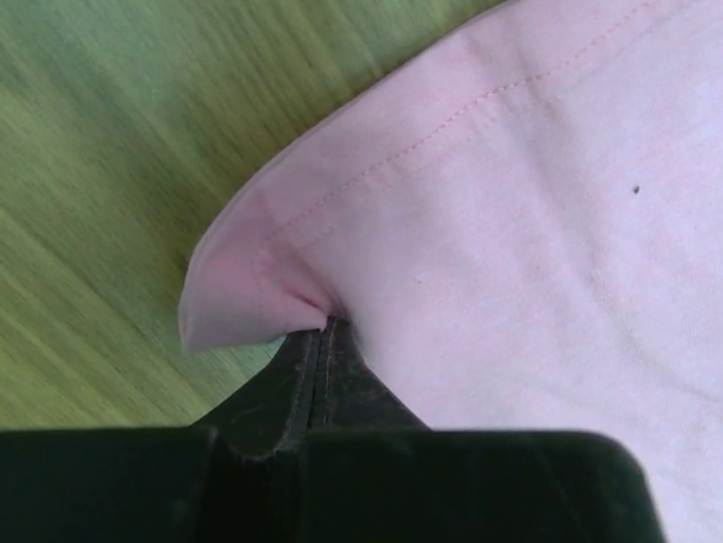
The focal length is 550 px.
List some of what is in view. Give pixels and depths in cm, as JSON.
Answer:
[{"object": "pink t-shirt", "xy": [552, 208], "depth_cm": 14.1}, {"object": "wooden table", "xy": [49, 152], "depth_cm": 11.7}]

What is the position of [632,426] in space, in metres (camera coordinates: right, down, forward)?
(0.092, 0.052, 0.186)

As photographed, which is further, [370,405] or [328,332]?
[328,332]

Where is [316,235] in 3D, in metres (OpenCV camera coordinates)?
(-0.011, -0.009, 0.136)

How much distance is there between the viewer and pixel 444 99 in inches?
4.92

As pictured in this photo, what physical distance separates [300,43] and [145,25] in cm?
3.1

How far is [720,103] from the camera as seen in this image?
135 millimetres

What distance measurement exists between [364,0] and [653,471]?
0.613ft

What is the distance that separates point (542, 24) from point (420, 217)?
0.051 meters

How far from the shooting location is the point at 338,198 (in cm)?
13.3

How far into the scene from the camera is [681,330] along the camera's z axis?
0.167 meters

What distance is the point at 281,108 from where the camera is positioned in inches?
4.74

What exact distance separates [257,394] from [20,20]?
0.284 feet

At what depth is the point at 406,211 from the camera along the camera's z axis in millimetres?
137

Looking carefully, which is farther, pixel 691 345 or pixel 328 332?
pixel 691 345

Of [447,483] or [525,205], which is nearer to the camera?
[447,483]

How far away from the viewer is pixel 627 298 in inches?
6.21

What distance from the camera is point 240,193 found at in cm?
12.7
